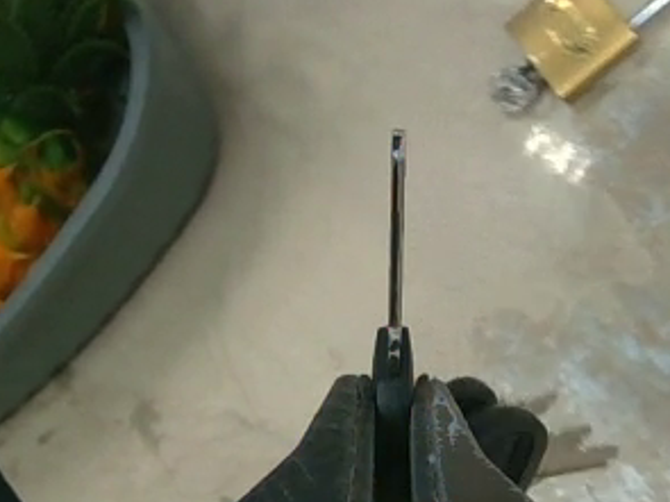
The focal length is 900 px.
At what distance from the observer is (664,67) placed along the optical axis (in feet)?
0.933

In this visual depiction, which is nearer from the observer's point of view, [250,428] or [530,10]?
[530,10]

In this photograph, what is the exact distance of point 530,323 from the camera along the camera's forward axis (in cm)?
28.8

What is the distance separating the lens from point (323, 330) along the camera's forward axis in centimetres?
33.3

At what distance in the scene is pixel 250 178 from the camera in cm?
37.1

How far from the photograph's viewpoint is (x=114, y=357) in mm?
390

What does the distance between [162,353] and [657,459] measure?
20.6 centimetres

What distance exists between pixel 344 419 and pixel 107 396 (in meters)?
0.286

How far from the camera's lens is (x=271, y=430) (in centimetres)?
33.5

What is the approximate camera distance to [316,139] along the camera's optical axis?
1.173ft

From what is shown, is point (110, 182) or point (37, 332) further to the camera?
point (37, 332)

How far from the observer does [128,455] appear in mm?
372

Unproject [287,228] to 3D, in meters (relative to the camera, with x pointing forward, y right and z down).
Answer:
(0.355, -0.018, -0.009)

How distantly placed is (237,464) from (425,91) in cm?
15.7

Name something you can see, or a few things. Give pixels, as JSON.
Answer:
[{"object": "key", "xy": [396, 221]}]

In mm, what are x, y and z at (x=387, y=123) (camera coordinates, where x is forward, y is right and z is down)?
(340, 20, -48)

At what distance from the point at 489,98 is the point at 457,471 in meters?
0.236

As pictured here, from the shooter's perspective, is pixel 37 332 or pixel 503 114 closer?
pixel 503 114
